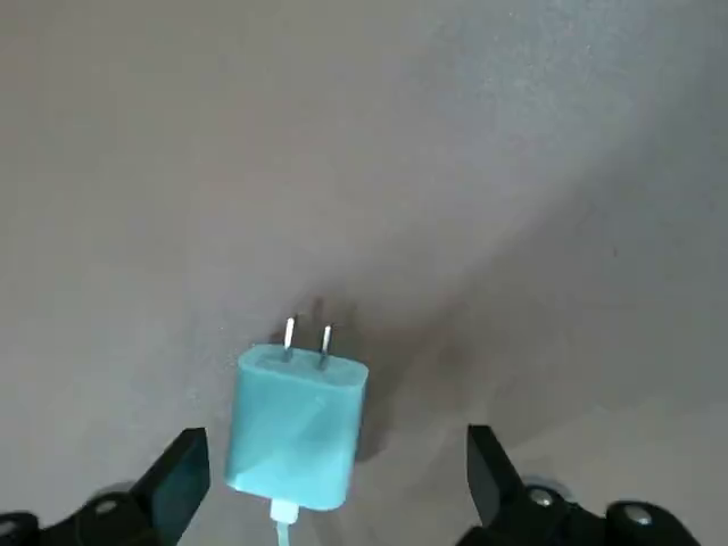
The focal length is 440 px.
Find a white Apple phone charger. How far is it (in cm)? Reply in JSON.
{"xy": [298, 427], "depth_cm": 13.7}
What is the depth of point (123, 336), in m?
0.171
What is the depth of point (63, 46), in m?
0.161
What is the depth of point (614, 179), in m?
0.139
